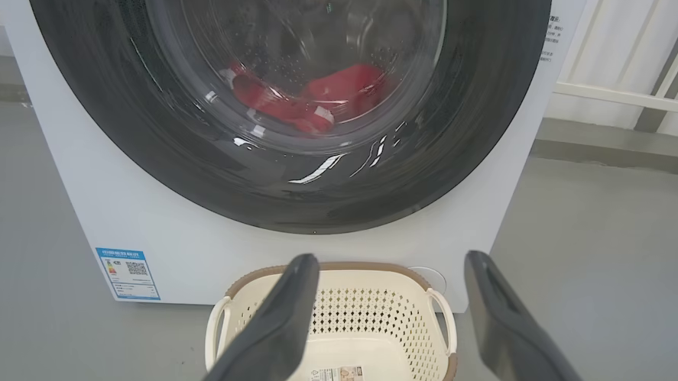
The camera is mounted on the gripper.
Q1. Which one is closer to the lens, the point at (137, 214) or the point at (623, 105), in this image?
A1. The point at (137, 214)

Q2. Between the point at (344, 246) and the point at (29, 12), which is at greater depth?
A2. The point at (344, 246)

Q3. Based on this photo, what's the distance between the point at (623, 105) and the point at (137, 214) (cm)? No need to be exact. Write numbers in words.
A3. One hundred fifty-six centimetres

